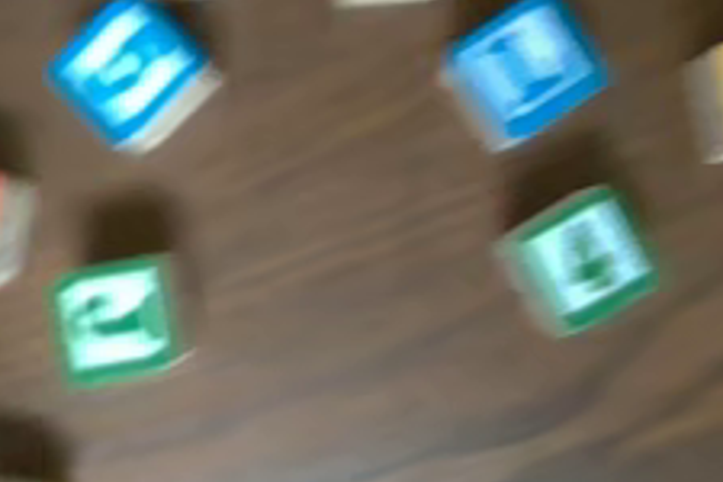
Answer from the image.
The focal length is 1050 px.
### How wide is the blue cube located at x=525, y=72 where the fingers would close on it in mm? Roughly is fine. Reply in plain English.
The blue cube located at x=525, y=72: about 36 mm.

